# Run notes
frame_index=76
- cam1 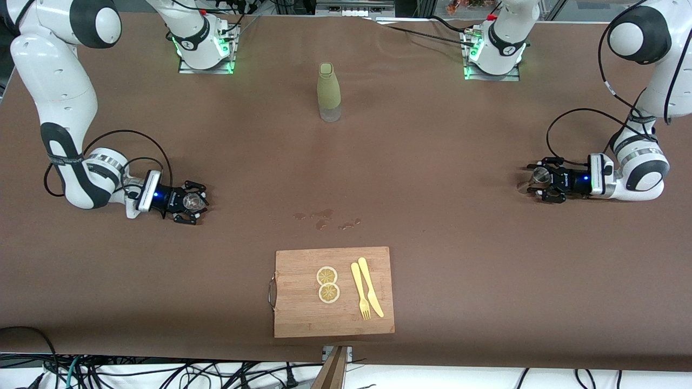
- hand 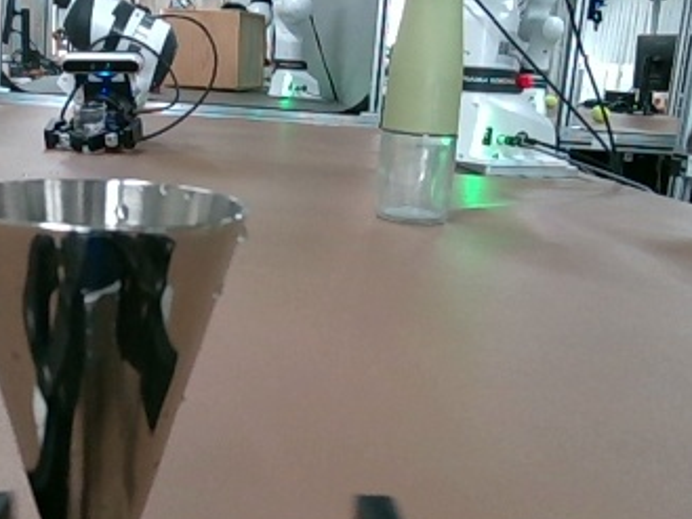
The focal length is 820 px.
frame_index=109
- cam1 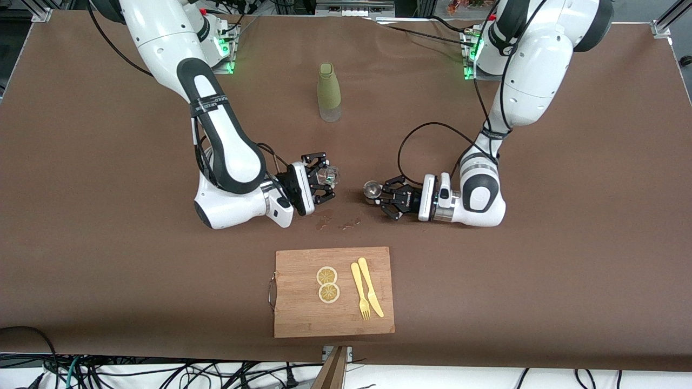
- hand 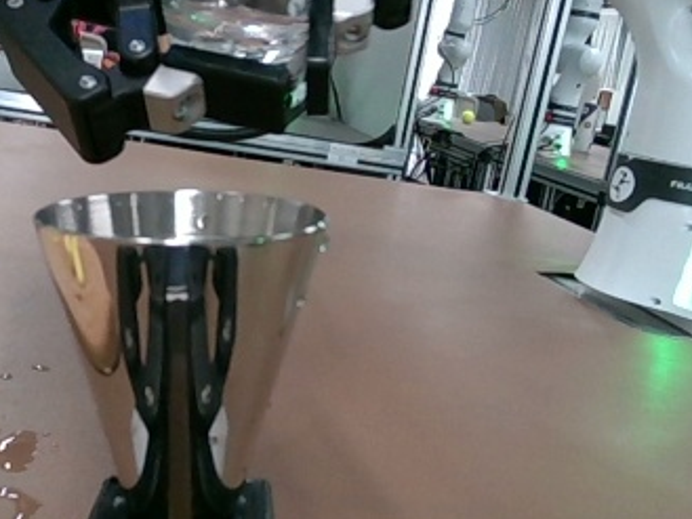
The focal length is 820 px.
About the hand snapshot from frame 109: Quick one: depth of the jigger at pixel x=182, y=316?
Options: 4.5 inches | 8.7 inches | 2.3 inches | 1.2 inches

4.5 inches

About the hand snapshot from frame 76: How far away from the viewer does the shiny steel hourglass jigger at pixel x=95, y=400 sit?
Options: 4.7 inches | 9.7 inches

4.7 inches

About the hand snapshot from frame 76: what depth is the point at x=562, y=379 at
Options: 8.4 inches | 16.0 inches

16.0 inches

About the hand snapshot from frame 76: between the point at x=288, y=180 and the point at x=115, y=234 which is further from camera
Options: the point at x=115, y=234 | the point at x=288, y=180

the point at x=288, y=180

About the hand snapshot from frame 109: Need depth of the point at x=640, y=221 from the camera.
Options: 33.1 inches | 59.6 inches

33.1 inches

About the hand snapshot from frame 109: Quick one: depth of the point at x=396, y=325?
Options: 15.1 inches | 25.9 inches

25.9 inches

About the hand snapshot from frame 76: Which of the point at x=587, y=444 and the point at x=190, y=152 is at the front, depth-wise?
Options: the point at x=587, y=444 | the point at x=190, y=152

the point at x=587, y=444

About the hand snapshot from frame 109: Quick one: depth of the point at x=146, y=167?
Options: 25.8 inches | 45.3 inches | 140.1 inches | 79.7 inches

45.3 inches

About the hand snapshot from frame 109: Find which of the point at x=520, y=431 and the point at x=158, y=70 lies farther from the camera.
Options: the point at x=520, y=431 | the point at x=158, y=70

the point at x=520, y=431

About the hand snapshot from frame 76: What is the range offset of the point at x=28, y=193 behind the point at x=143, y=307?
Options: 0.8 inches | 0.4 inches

0.8 inches

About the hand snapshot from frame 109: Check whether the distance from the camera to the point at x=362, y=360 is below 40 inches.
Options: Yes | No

Yes

